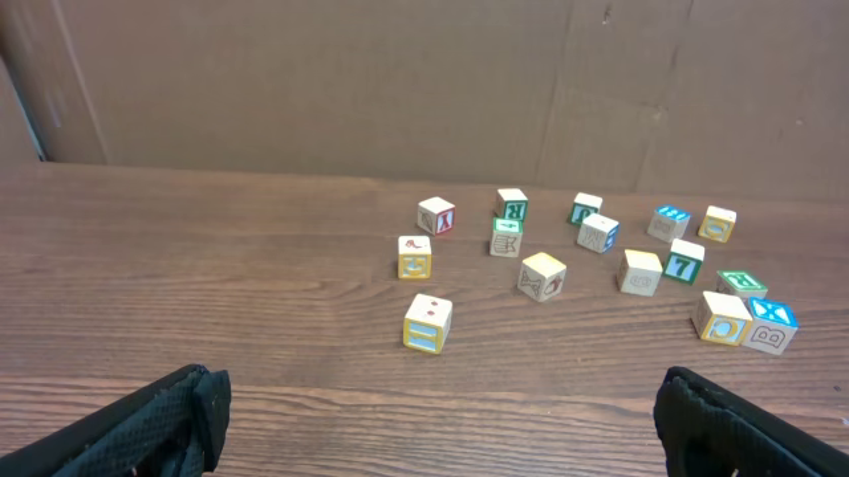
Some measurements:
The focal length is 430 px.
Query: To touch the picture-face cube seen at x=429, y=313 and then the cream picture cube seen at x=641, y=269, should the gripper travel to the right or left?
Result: right
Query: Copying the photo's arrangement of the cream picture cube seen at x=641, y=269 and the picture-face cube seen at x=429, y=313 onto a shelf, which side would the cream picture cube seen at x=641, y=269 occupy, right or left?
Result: right
